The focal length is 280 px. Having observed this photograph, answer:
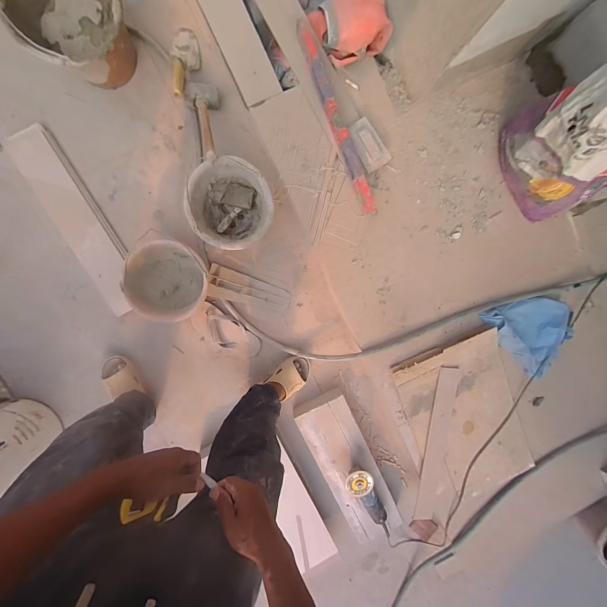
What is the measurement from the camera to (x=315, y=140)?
0.825 meters

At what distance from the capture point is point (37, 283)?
37.24 inches

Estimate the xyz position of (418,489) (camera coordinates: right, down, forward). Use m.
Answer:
(0.470, 0.761, 1.138)

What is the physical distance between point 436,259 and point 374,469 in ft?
2.726

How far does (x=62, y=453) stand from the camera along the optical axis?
517 mm

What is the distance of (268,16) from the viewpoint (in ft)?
2.751

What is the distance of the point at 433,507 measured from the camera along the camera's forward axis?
1.162 meters

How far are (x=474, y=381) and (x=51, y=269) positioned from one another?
5.038 ft

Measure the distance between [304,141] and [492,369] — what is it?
1021mm

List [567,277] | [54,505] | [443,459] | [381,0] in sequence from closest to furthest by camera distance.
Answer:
[54,505] < [381,0] < [567,277] < [443,459]

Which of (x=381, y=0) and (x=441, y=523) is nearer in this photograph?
(x=381, y=0)

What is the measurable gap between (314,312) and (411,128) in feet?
2.220

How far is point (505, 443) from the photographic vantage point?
1.121 meters

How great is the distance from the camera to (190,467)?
1.470ft

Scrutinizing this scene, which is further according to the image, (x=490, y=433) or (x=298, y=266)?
(x=490, y=433)

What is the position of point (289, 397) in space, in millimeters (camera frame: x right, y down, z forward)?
(-50, 340, 1008)

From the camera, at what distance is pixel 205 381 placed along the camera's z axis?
1021mm

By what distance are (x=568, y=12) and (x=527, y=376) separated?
3.558 feet

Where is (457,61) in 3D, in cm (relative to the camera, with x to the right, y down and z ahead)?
(39.3, -61.5, 70.9)

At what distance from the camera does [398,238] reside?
3.046 feet

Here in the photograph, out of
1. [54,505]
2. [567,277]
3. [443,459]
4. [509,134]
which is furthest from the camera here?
[443,459]

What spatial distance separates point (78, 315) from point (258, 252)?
65.4cm

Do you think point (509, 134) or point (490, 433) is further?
point (490, 433)
